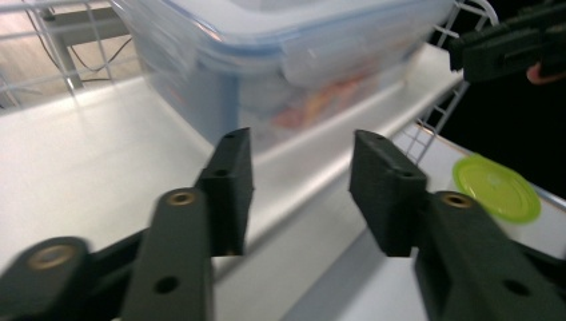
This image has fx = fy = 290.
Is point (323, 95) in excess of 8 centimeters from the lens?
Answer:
Yes.
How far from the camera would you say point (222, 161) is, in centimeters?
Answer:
Approx. 8.7 centimeters.
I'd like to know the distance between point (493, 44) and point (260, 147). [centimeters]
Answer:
Approx. 16.0 centimeters.
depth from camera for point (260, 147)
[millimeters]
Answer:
Approx. 160 millimeters.
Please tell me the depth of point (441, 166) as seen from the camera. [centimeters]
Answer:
Approx. 48.3 centimeters.
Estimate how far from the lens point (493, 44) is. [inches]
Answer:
Approx. 7.1 inches.
